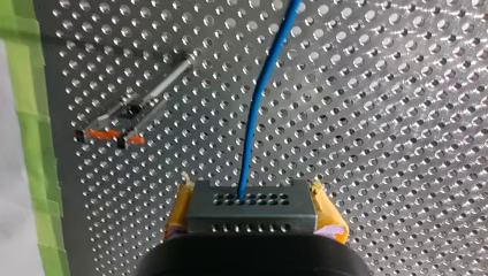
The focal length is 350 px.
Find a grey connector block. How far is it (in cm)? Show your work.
Position in the image: (275, 209)
Edges: (190, 207), (313, 206)
Apparent size = sqrt((313 - 190)^2 + (207 - 206)^2) = 123 px
Physical size: about 4.0 cm
Depth = focal length * physical size / apparent size = 350 * 4.0 / 123 = 11.4 cm
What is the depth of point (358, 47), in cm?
30.9
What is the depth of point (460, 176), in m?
0.35
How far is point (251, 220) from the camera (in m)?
0.11
